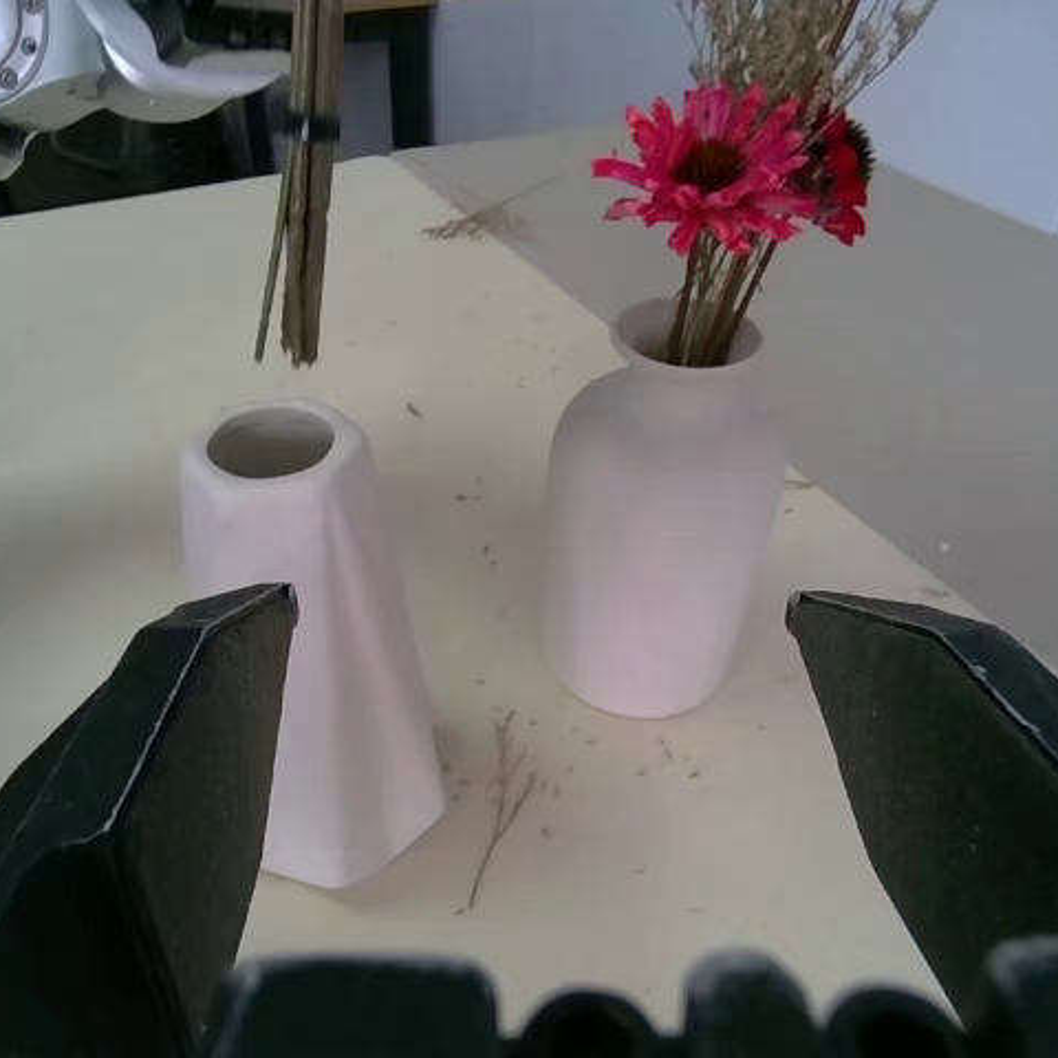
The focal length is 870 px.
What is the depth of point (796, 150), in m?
0.225
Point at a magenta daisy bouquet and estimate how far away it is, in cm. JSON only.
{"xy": [761, 159], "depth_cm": 22.9}
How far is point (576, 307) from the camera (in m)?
0.582
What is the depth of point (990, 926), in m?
0.069
